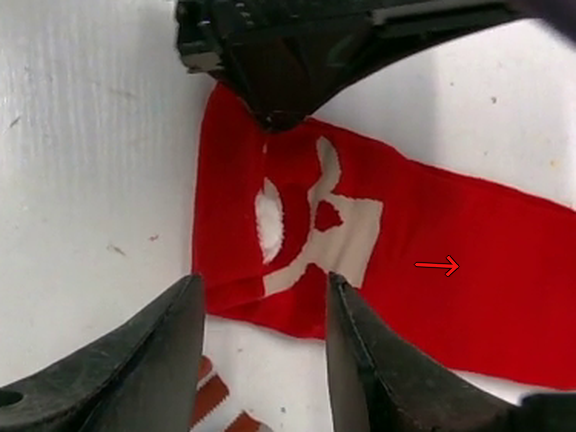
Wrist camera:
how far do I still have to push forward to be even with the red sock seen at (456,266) 67 millimeters.
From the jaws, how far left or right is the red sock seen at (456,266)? 78 millimeters to the right.
